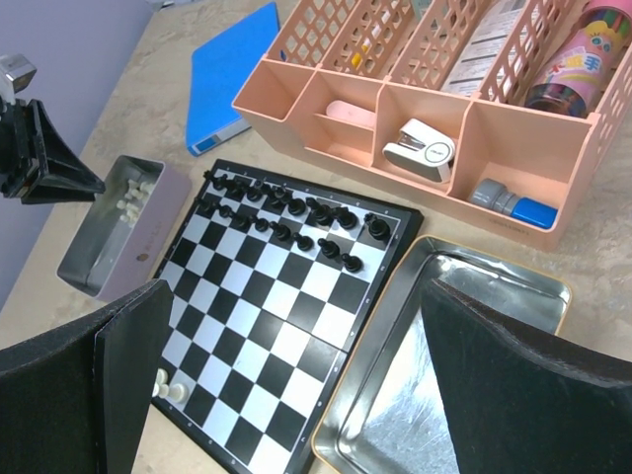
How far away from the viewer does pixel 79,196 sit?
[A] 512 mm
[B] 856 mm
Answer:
A
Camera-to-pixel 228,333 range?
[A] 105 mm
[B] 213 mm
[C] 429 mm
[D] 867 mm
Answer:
C
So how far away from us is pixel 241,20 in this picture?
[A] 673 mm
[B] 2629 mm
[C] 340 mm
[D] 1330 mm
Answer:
A
